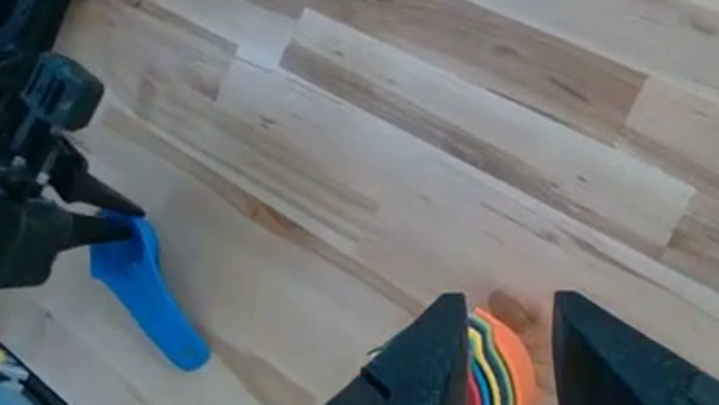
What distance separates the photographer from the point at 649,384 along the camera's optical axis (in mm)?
67

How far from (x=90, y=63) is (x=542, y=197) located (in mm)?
386

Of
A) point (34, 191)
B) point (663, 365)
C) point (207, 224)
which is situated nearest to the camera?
point (663, 365)

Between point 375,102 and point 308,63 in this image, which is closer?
point 375,102

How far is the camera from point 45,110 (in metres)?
0.397

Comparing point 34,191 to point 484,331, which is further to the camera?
point 34,191

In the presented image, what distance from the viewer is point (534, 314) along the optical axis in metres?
0.350

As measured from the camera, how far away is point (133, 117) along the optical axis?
51.6 cm

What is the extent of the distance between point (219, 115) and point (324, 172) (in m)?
0.099

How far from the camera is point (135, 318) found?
47.8 centimetres

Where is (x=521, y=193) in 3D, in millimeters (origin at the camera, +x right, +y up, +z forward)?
(94, 5, 358)

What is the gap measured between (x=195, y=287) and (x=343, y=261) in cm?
12.6

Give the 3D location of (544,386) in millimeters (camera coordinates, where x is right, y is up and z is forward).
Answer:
(105, -105, 345)

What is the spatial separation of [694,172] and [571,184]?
65mm

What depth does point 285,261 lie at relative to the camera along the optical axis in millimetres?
438

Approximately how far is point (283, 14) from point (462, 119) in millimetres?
156

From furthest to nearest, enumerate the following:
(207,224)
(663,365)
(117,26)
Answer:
1. (117,26)
2. (207,224)
3. (663,365)

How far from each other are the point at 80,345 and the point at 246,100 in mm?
243

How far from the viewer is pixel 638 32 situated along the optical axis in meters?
0.328

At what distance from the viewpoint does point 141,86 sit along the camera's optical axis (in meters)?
0.513

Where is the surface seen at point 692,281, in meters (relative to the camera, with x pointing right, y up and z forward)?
(0.174, -0.041, 0.308)

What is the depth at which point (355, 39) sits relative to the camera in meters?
0.419

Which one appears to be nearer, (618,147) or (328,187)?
(618,147)
